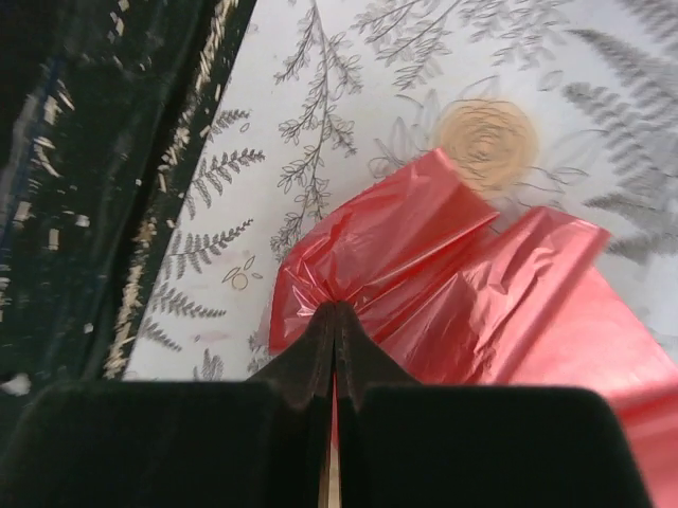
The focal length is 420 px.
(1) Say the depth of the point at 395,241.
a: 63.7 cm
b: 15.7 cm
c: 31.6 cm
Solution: b
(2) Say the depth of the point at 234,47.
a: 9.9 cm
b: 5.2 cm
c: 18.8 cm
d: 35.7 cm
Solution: c
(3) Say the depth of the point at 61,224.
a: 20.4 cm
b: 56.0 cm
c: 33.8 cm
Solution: a
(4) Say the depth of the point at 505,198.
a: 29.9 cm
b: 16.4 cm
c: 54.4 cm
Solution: b
